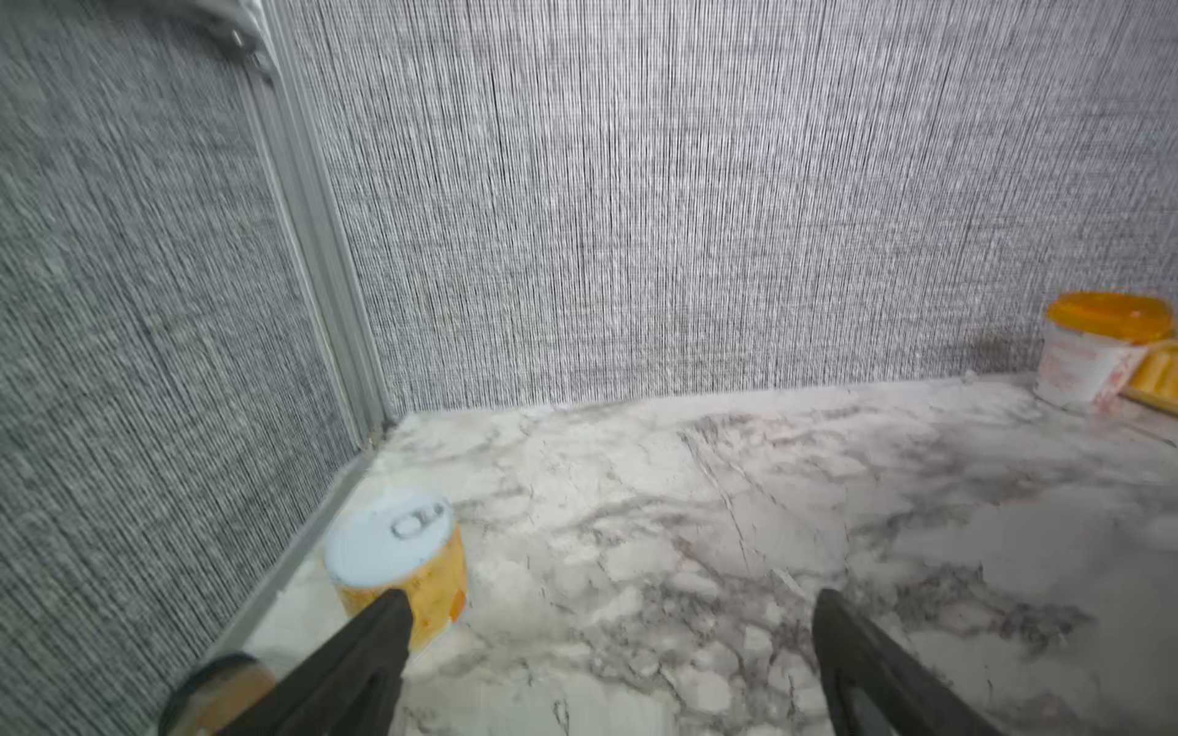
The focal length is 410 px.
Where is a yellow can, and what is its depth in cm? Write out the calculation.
Position in the image: (398, 561)
Edge pixels: (374, 503), (434, 639)
Size in the image = sqrt((434 - 374)**2 + (639 - 503)**2) = 149 px
Physical size ~ 9.0 cm
Distance from the camera = focal length * physical size / size in the image = 410 * 9.0 / 149 = 24.8 cm
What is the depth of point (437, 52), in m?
0.406
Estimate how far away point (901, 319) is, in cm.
55.9
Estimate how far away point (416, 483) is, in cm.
39.2
